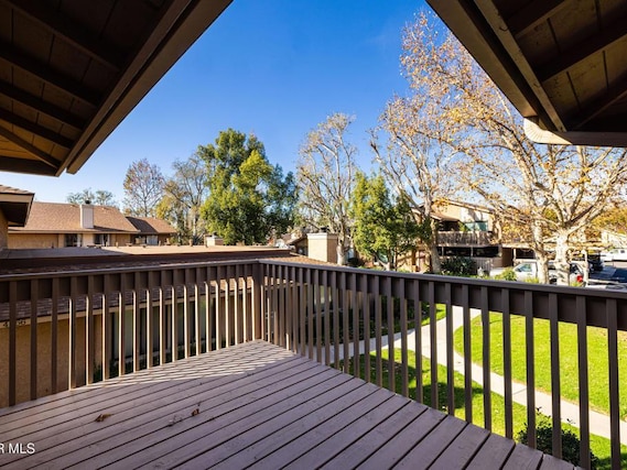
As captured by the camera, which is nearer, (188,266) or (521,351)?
(188,266)

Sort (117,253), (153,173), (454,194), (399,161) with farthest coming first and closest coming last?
(153,173)
(399,161)
(454,194)
(117,253)

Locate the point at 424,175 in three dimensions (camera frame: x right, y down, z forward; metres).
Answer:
(5.83, -3.12, 16.83)

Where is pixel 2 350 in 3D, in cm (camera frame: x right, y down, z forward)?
(-554, 206, 561)

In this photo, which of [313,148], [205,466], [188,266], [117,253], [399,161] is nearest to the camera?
[205,466]

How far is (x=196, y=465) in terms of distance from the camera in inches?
68.7

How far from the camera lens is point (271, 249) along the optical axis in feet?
39.3

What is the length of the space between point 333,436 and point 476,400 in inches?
173

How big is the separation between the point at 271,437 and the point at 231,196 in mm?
16291

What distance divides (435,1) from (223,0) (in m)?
0.76

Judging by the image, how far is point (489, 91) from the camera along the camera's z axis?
8978 millimetres

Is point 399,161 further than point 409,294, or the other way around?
point 399,161

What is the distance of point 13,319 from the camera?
2338mm

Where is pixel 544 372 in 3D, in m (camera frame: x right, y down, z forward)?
(4.39, 2.62, 6.14)

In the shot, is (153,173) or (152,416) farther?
(153,173)

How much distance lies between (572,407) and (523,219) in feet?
19.6

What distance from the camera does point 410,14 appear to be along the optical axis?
1043 centimetres

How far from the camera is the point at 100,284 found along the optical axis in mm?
2744

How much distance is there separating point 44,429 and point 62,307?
422cm

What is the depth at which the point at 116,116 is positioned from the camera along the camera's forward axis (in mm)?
2130

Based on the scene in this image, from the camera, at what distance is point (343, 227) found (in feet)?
72.8

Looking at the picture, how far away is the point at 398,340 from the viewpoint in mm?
8812

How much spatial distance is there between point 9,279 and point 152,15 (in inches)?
88.2
